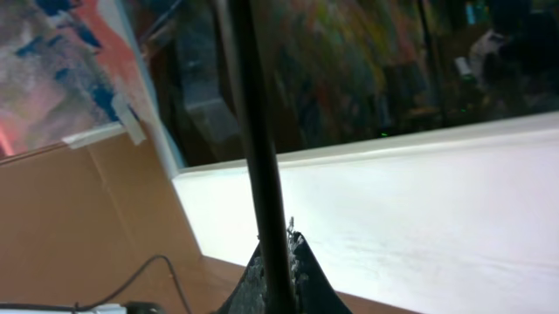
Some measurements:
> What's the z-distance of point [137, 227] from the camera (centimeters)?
about 103.4 centimeters
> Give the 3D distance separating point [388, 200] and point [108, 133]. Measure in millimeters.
about 945 millimeters
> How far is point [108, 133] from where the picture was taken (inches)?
about 39.4 inches
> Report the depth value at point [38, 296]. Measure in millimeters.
about 832 millimeters
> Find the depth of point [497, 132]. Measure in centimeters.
about 42.6 centimeters
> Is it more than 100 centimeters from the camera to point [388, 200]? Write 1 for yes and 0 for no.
0
